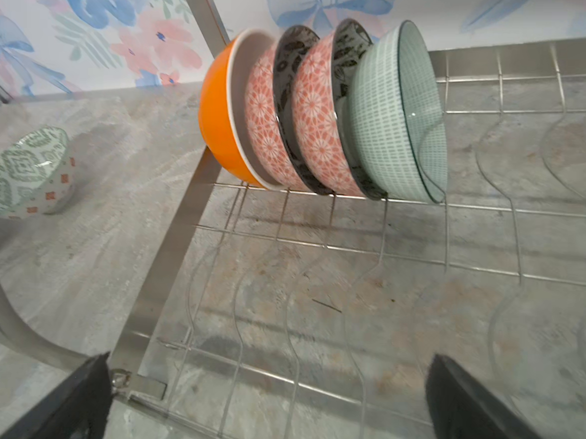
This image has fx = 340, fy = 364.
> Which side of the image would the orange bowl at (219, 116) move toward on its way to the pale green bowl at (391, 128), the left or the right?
Right
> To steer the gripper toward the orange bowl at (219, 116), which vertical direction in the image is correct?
Up
